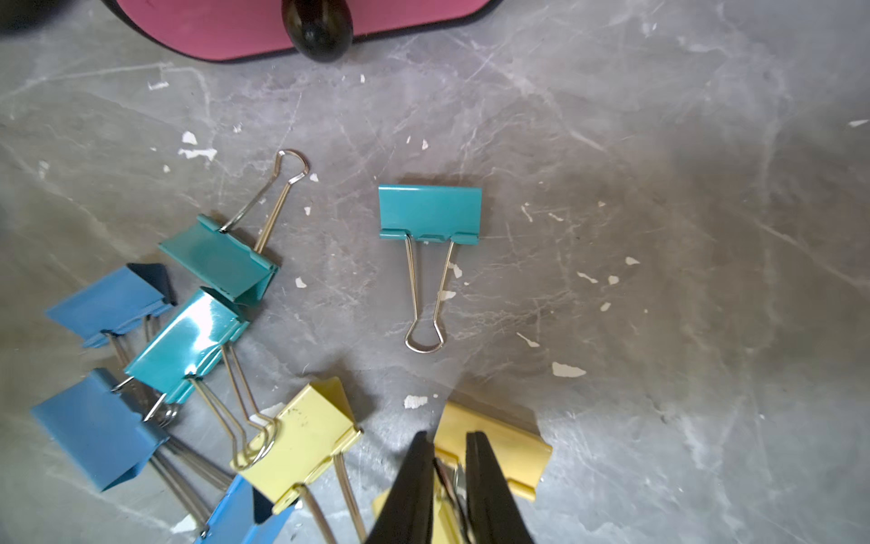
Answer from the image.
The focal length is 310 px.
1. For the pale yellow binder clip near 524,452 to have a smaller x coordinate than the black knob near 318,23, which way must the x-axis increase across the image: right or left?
left
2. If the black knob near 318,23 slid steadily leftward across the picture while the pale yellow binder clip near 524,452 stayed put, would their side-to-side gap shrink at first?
no
